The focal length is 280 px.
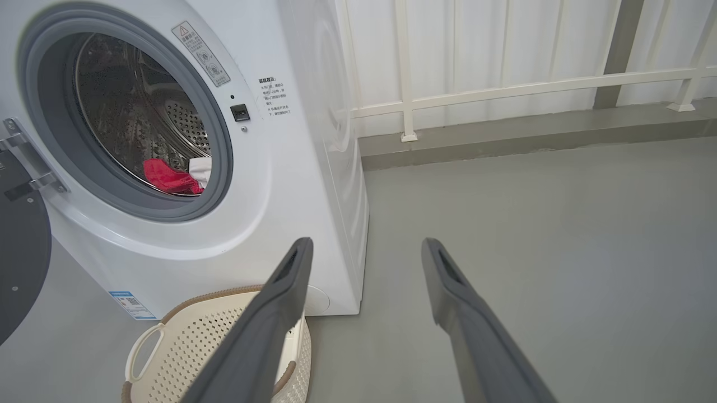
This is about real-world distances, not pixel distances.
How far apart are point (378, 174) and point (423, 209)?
1.049ft

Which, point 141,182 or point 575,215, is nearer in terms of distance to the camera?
point 141,182

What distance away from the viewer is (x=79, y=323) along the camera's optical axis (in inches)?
28.33

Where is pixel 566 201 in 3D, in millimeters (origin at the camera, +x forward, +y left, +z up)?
(777, -601, 3)

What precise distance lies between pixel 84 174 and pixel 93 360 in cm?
47.8

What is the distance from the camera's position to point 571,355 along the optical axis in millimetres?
457

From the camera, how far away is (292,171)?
0.40m

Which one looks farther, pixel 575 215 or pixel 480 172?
pixel 480 172

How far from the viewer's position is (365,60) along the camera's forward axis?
1068 mm

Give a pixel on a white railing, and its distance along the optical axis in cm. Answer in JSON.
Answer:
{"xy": [504, 89], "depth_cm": 105.5}

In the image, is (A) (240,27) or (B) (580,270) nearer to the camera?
(A) (240,27)

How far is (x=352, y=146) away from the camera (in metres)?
0.67

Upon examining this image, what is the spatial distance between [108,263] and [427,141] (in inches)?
42.18

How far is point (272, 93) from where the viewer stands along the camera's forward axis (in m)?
0.34

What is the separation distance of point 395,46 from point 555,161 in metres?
0.72

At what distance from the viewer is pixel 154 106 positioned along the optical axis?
0.68m

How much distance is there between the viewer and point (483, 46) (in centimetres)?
100.4

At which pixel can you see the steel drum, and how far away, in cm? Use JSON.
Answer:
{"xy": [112, 89], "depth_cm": 57.1}

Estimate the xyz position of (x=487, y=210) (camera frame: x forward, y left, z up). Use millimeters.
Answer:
(823, -390, -23)
